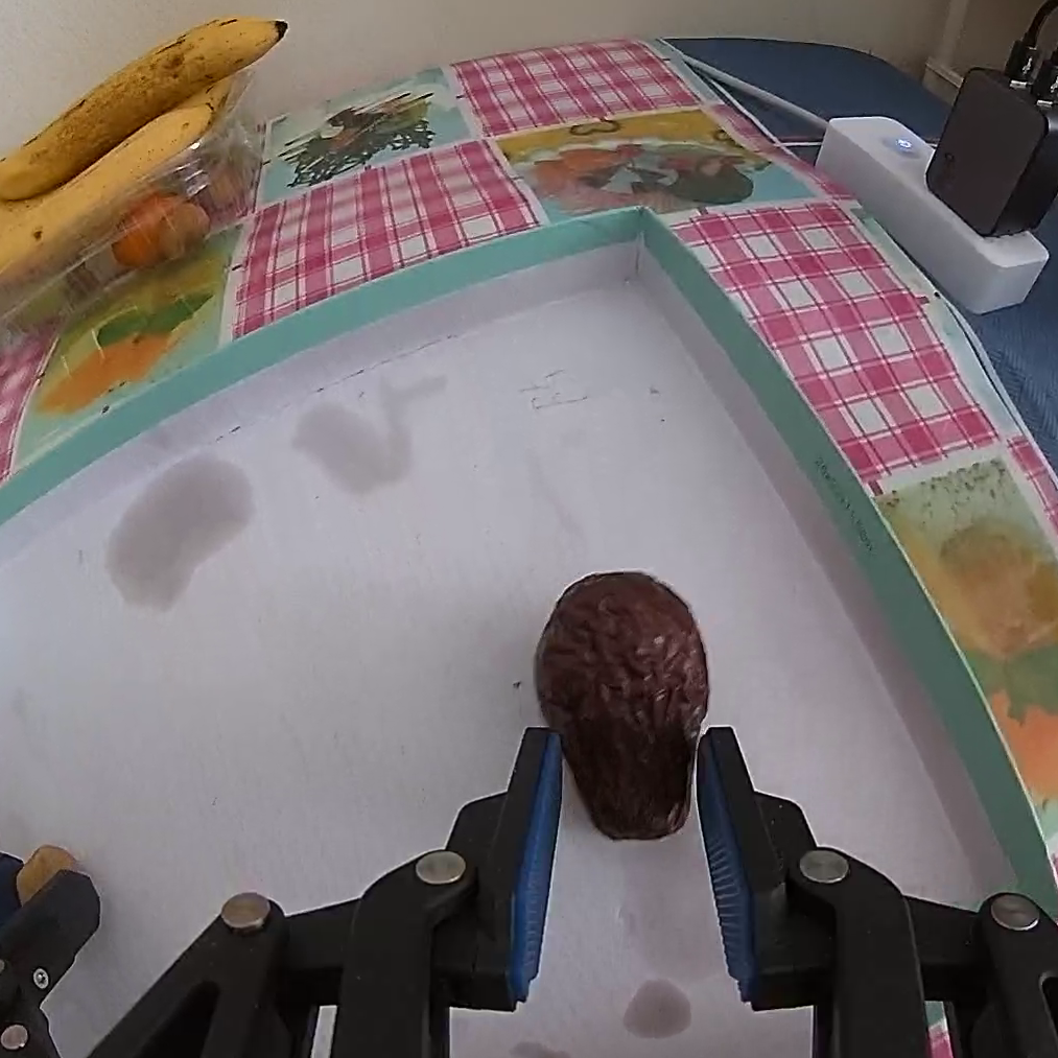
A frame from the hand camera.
**Question:** teleop here, will the dark wrinkled fruit seen at (621, 655) fit between the pads at 20 mm open?
**Answer:** no

**Question:** How long do you think the dark wrinkled fruit seen at (621, 655) is, in mm? Roughly is fine.
**Answer:** ~55 mm

**Question:** closer one? the tray seen at (238, 655) / the dark wrinkled fruit seen at (621, 655)
**Answer:** the dark wrinkled fruit

